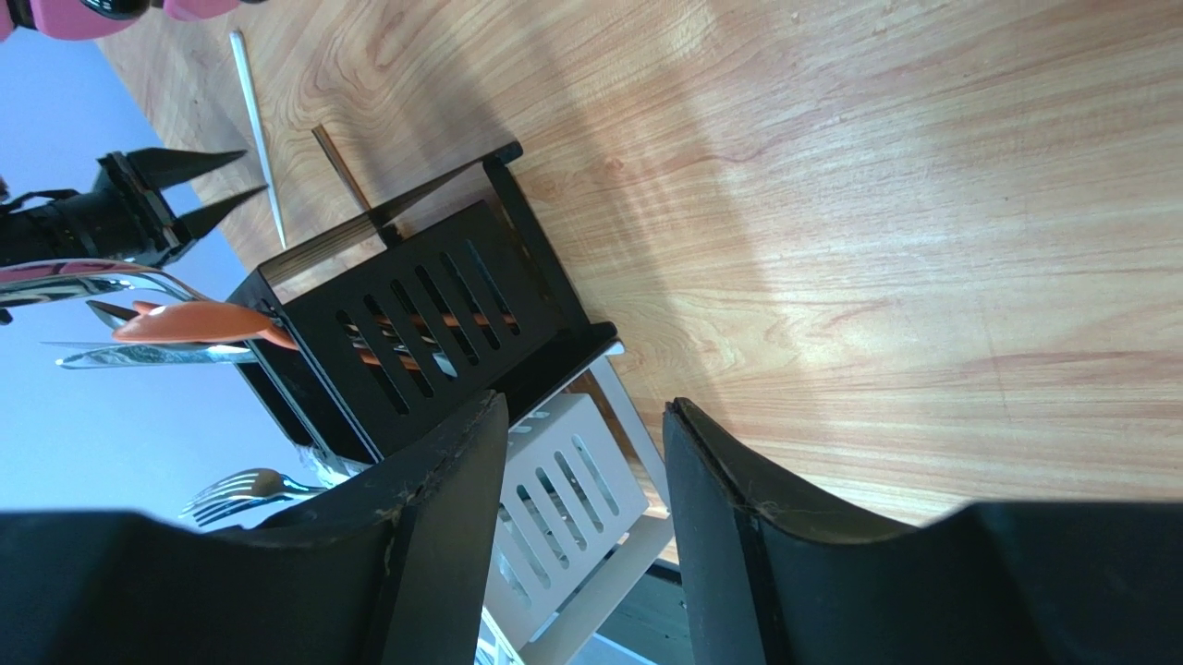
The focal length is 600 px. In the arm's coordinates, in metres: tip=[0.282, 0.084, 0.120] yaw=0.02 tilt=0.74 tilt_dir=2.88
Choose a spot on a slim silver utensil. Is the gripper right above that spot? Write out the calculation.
Slim silver utensil: pixel (236, 35)
Going straight down, the gripper lands at: (785, 230)
Offset right in the picture ≈ -0.420 m
Offset up in the picture ≈ 0.005 m
Picture right, in the arm's axes = (cos(yaw), sin(yaw)) = (cos(0.02), sin(0.02)) = (1.000, 0.020)
Picture up, in the arm's axes = (-sin(yaw), cos(yaw)) = (-0.020, 1.000)
Move = offset right * picture right + offset up * picture up = -0.420 * (1.000, 0.020) + 0.005 * (-0.020, 1.000) = (-0.420, -0.003) m
Target = tip + move = (0.282, 0.084) + (-0.420, -0.003) = (-0.138, 0.081) m
Distance to move = sqrt((-0.420)^2 + (-0.003)^2) = 0.420 m
Lined up (within 0.02 m)? 0.420 >= 0.02, so no
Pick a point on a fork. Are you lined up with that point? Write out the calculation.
Fork: pixel (252, 488)
Going straight down, the gripper lands at: (785, 230)
Offset right in the picture ≈ -0.225 m
Offset up in the picture ≈ -0.191 m
Picture right, in the arm's axes = (cos(yaw), sin(yaw)) = (cos(0.02), sin(0.02)) = (1.000, 0.020)
Picture up, in the arm's axes = (-sin(yaw), cos(yaw)) = (-0.020, 1.000)
Move = offset right * picture right + offset up * picture up = -0.225 * (1.000, 0.020) + (-0.191) * (-0.020, 1.000) = (-0.221, -0.196) m
Target = tip + move = (0.282, 0.084) + (-0.221, -0.196) = (0.061, -0.112) m
Distance to move = sqrt((-0.221)^2 + (-0.196)^2) = 0.295 m
Lined up (within 0.02 m)? 0.295 >= 0.02, so no
